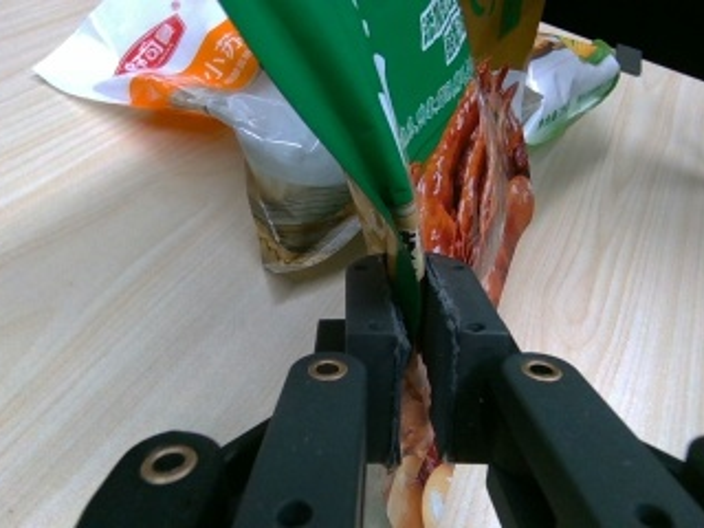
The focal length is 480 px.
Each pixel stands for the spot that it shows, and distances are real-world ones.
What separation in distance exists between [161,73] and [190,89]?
0.036 m

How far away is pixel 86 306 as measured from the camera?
170mm

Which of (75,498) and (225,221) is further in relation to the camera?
(225,221)

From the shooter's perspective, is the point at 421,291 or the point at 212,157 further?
the point at 212,157

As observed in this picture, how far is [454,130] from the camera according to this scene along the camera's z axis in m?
0.121

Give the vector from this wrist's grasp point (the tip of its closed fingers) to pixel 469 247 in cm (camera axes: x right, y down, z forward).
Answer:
(2.0, -1.2, 1.5)

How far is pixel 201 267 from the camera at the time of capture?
0.617 ft

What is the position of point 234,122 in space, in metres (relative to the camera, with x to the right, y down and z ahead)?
(-0.046, -0.056, 0.190)

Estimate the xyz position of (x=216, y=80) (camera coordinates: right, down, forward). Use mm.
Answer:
(-67, -91, 238)

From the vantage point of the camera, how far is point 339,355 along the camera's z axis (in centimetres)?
7.5

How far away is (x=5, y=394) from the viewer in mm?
148

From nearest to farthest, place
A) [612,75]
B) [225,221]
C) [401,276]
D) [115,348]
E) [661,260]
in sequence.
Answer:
[401,276], [115,348], [225,221], [661,260], [612,75]

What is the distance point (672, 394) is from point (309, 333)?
0.140 metres

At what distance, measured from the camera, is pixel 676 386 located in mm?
181

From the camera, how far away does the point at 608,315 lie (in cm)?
20.0

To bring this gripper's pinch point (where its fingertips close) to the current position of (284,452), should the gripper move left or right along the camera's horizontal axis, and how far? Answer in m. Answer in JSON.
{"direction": "left", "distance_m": 0.020}

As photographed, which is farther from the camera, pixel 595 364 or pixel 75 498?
pixel 595 364

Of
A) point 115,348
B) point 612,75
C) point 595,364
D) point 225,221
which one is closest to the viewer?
point 115,348

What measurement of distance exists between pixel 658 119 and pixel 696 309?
0.554 feet

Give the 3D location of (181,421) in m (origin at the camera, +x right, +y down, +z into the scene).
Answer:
(-0.053, 0.049, 0.149)

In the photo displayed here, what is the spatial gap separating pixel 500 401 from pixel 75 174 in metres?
0.209

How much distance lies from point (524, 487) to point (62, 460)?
13.1cm

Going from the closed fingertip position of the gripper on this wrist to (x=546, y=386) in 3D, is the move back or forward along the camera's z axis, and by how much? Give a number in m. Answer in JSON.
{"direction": "back", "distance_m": 0.046}

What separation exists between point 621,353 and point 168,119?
9.25 inches

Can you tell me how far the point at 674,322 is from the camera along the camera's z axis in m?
0.202

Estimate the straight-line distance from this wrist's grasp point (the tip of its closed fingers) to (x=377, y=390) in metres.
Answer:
0.037

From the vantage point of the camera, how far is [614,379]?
17.9 centimetres
